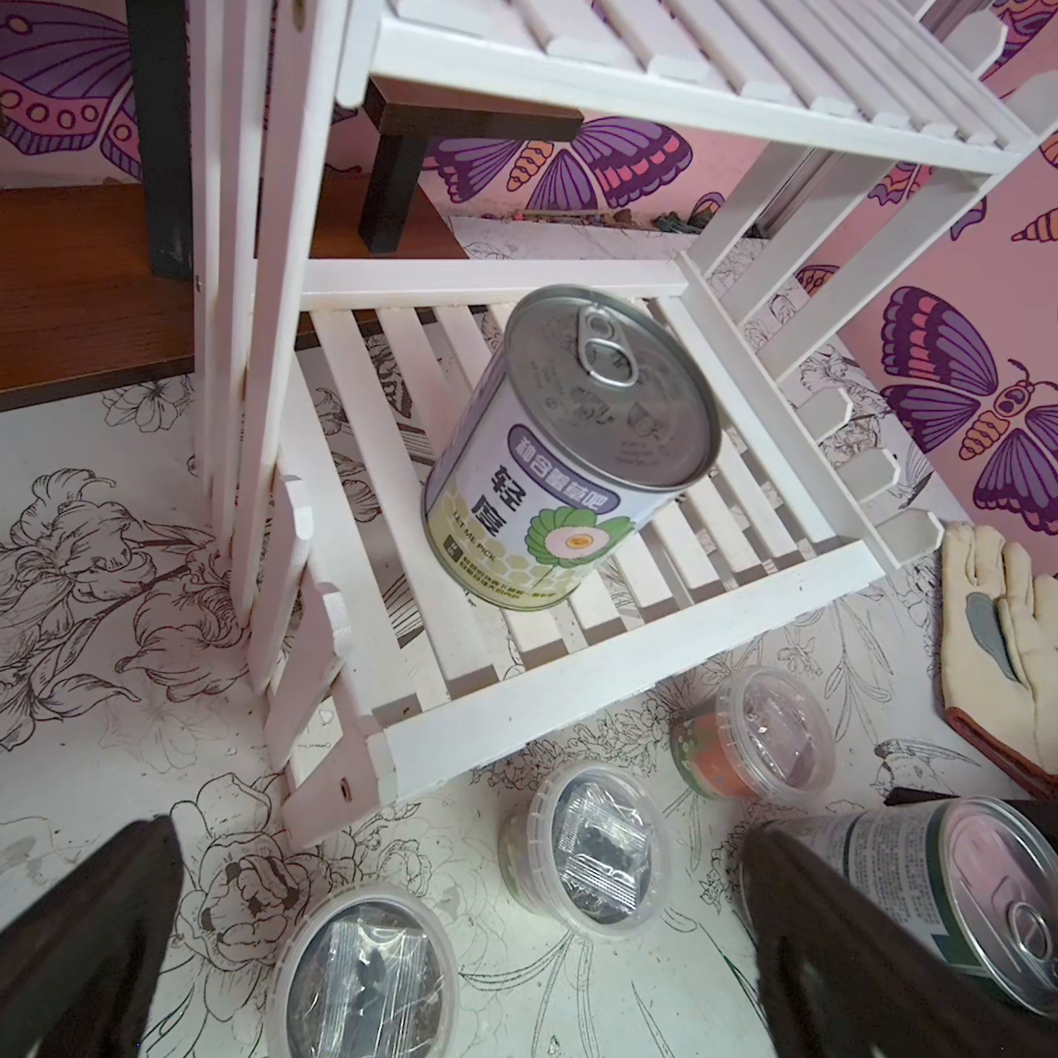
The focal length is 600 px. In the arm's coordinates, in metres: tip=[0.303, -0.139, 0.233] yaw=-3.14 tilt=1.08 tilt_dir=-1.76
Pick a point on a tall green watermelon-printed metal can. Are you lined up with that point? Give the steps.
Tall green watermelon-printed metal can: pixel (588, 435)
Going straight down, the gripper lands at: (320, 905)
Offset right in the picture ≈ 0.040 m
Offset up in the picture ≈ 0.101 m
Picture right, in the arm's axes = (cos(yaw), sin(yaw)) = (cos(-3.14), sin(-3.14)) = (-1.000, -0.002)
Picture up, in the arm's axes = (-sin(yaw), cos(yaw)) = (0.002, -1.000)
Move = offset right × picture right + offset up × picture up = 0.040 × (-1.000, -0.002) + 0.101 × (0.002, -1.000) = (-0.040, -0.101) m
New position = tip + move = (0.303, -0.139) + (-0.040, -0.101) = (0.263, -0.240) m
Distance to move = √((-0.040)² + (-0.101)²) = 0.109 m
Lined up (within 0.02 m)? 0.109 ≥ 0.02, so no
